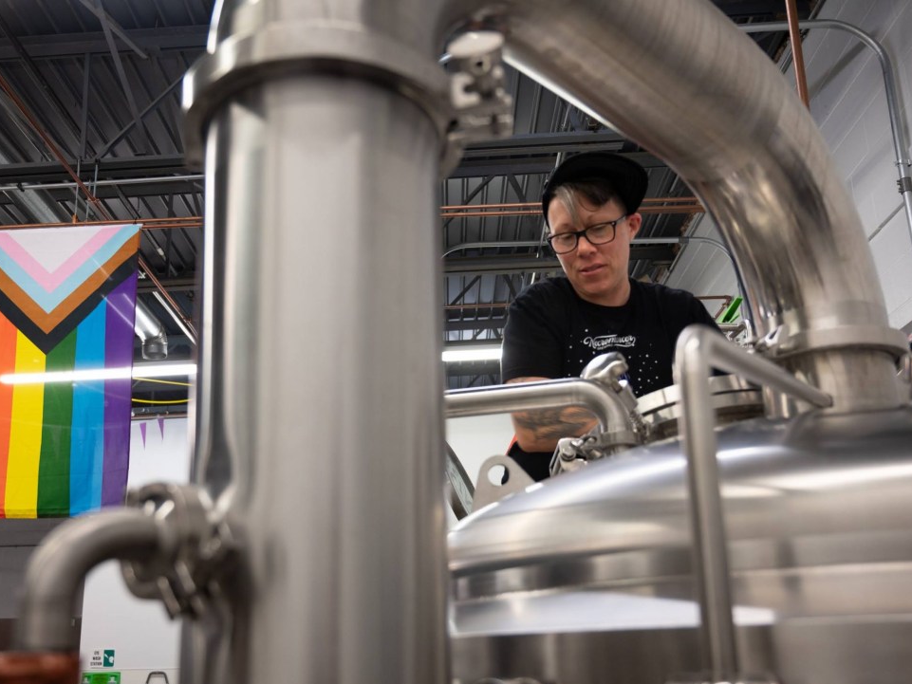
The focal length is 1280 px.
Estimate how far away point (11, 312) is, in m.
5.243
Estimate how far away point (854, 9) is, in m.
5.009
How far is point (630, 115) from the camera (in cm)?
200.6
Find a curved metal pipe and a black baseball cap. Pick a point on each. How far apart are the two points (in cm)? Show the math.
Curved metal pipe: at (895, 135), depth ≈ 462.3 cm
Black baseball cap: at (604, 169), depth ≈ 264.6 cm
Offset across the image ≈ 148.7 cm
Depth offset = 462.3 - 264.6 = 197.7 cm
Total distance = √(offset across the image² + depth offset²) = √(148.7² + 197.7²) = 247.4 cm
